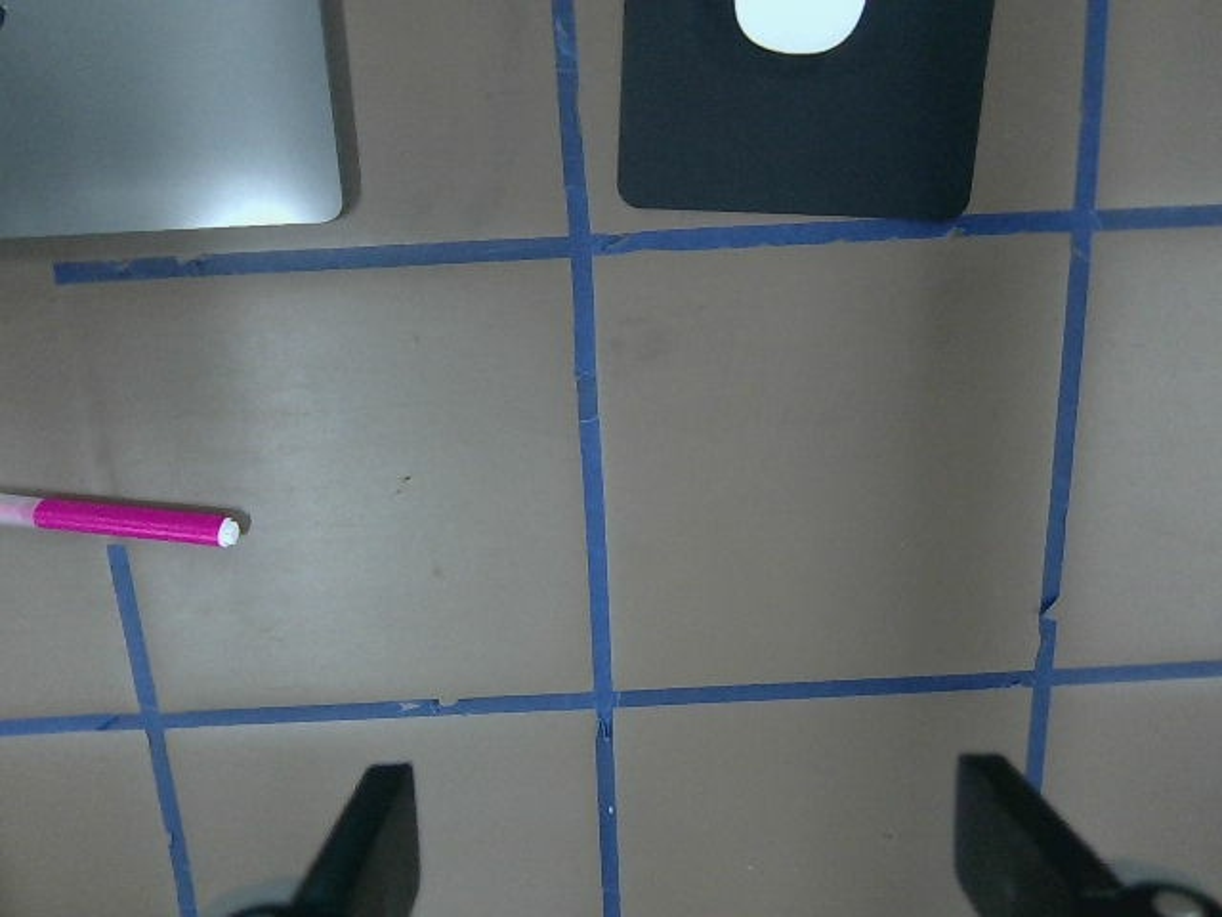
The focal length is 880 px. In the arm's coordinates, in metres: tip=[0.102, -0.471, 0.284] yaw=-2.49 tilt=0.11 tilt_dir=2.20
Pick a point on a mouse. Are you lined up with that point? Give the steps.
Mouse: at (787, 27)
Spot straight below the gripper: (641, 457)
Error right in the image ≈ 0.064 m
Error up in the image ≈ 0.196 m
Image right, in the arm's axes = (cos(yaw), sin(yaw)) = (cos(-2.49), sin(-2.49)) = (-0.795, -0.606)
Image up, in the arm's axes = (-sin(yaw), cos(yaw)) = (0.606, -0.795)
Move = error right · image right + error up · image up = 0.064 · (-0.795, -0.606) + 0.196 · (0.606, -0.795) = (0.068, -0.195) m
Goal = tip + move = (0.102, -0.471) + (0.068, -0.195) = (0.170, -0.666) m
Length of the move = √(0.068² + (-0.195)²) = 0.207 m
Lined up (within 0.02 m)? 0.207 ≥ 0.02, so no
